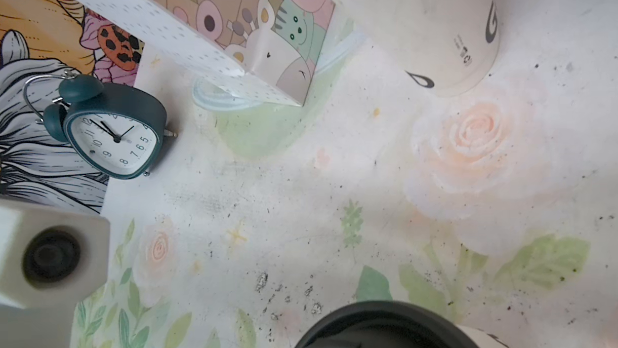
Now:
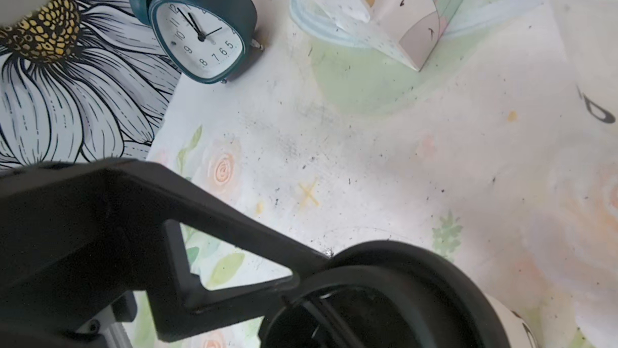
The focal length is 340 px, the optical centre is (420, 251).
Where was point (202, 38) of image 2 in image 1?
[117, 139]
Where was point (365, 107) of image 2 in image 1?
[268, 148]
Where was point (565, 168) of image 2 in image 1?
[421, 133]
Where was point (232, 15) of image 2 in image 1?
[141, 113]
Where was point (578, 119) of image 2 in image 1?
[421, 96]
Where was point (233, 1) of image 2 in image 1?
[140, 102]
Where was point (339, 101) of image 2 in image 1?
[247, 152]
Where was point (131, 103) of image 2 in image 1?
hidden
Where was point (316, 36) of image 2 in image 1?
[218, 109]
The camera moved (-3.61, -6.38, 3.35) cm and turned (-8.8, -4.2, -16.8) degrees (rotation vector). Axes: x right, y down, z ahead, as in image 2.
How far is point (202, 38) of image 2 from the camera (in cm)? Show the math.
Same point in image 1: (117, 139)
Lens distortion: small, but non-square pixels can throw off triangulation
Estimated depth ~ 32.9 cm
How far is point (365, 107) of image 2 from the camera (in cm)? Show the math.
Same point in image 1: (268, 148)
Lens distortion: small, but non-square pixels can throw off triangulation
Estimated depth ~ 27.2 cm
